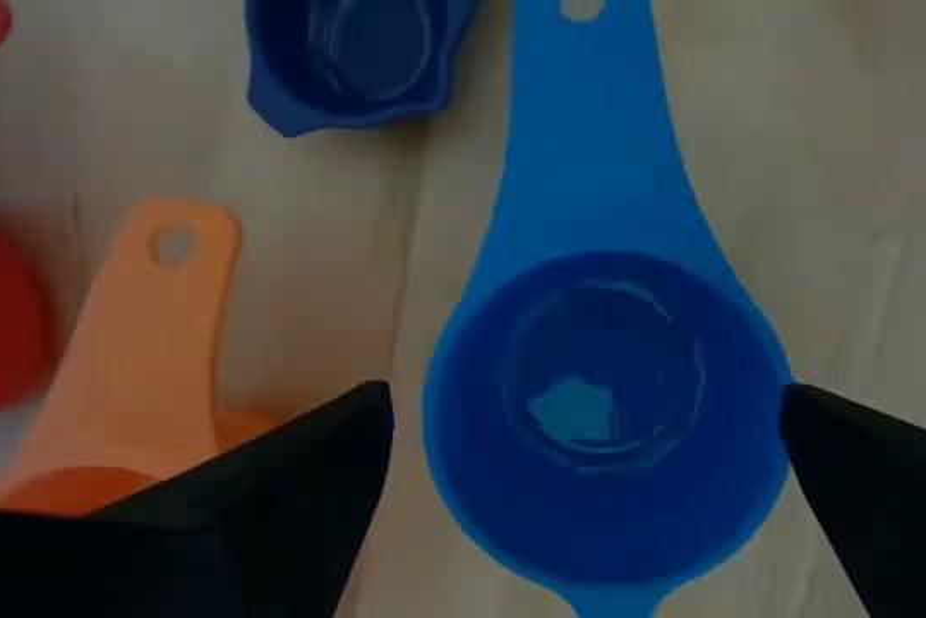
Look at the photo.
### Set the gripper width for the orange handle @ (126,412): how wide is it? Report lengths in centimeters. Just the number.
3.4

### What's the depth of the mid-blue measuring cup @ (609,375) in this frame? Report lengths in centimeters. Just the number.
16.1

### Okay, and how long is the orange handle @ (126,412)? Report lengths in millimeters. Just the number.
67

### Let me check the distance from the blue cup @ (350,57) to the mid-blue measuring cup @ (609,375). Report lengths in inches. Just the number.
4.5

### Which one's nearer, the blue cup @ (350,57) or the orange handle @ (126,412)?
orange handle

